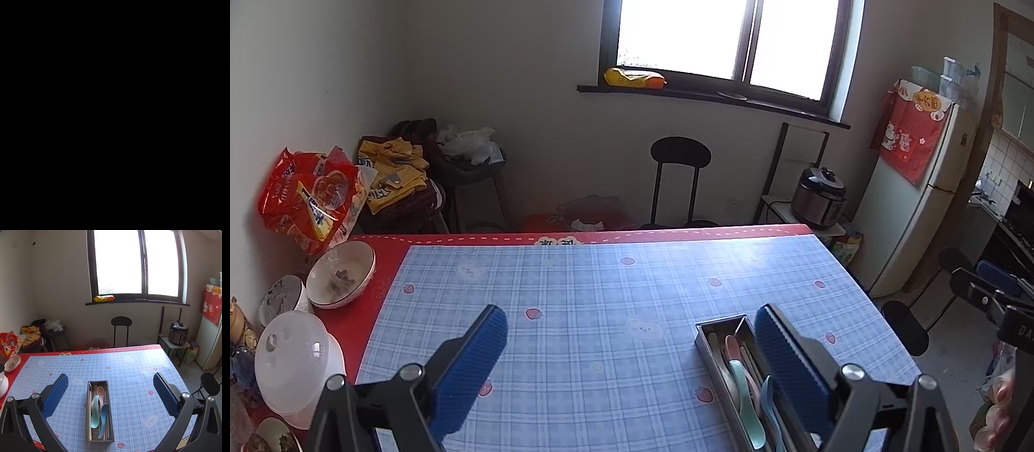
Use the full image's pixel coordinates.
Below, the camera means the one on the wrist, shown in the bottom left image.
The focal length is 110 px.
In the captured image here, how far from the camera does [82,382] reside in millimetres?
502

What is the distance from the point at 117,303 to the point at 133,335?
52.8 centimetres

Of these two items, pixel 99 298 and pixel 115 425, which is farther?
pixel 99 298

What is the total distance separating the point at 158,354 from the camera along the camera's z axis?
0.655m

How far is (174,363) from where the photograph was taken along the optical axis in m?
1.508

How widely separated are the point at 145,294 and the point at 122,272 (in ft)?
1.472

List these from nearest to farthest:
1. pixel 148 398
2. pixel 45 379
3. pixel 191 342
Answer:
pixel 148 398, pixel 45 379, pixel 191 342

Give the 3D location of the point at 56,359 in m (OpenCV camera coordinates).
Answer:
(-0.388, 0.128, 0.668)

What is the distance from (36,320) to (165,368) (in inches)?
58.86

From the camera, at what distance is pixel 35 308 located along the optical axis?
117.9 centimetres

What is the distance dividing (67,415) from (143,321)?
4.564ft

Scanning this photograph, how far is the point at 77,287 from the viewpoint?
114.5 cm

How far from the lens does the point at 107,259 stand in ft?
3.521

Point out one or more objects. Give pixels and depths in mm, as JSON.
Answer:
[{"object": "desk", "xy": [136, 366], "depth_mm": 580}]

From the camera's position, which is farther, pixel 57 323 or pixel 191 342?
pixel 191 342

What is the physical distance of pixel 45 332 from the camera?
1.054 metres

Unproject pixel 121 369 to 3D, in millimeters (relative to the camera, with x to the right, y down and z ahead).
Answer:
(59, 157, 572)

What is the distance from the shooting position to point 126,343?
1274 mm
